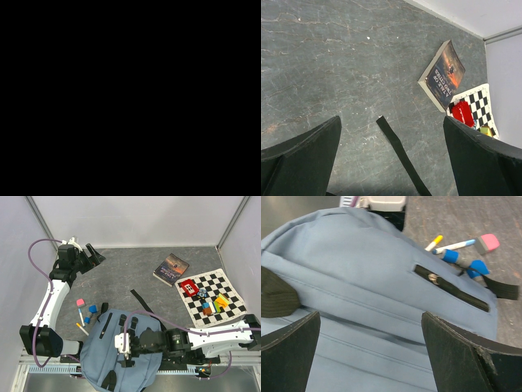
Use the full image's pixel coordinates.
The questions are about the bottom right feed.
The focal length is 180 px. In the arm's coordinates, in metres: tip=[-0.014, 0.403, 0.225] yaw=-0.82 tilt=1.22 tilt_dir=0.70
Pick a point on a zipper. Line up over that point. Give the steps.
Zipper: pixel (452, 289)
Spot straight below the gripper: (363, 328)
Gap right in the picture ≈ 0.134 m
Gap up in the picture ≈ 0.060 m
Picture right, in the arm's axes = (cos(yaw), sin(yaw)) = (cos(-0.82), sin(-0.82)) = (0.682, -0.731)
Picture up, in the arm's axes = (-sin(yaw), cos(yaw)) = (0.731, 0.682)
Move = gap right × picture right + gap up × picture up = 0.134 × (0.682, -0.731) + 0.060 × (0.731, 0.682) = (0.135, -0.057) m
Goal = tip + move = (-0.014, 0.403) + (0.135, -0.057) = (0.121, 0.346) m
Length of the move = √(0.135² + (-0.057)²) = 0.147 m
Lined up before moving (within 0.02 m)? 0.147 ≥ 0.02, so no
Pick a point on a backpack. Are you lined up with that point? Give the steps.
Backpack: pixel (356, 277)
Spot straight below the gripper: (363, 328)
Gap right in the picture ≈ -0.011 m
Gap up in the picture ≈ 0.061 m
Picture right, in the arm's axes = (cos(yaw), sin(yaw)) = (cos(-0.82), sin(-0.82)) = (0.682, -0.731)
Picture up, in the arm's axes = (-sin(yaw), cos(yaw)) = (0.731, 0.682)
Move = gap right × picture right + gap up × picture up = -0.011 × (0.682, -0.731) + 0.061 × (0.731, 0.682) = (0.037, 0.050) m
Goal = tip + move = (-0.014, 0.403) + (0.037, 0.050) = (0.023, 0.453) m
Length of the move = √(0.037² + 0.050²) = 0.062 m
Lined up (within 0.02 m)? 0.062 ≥ 0.02, so no
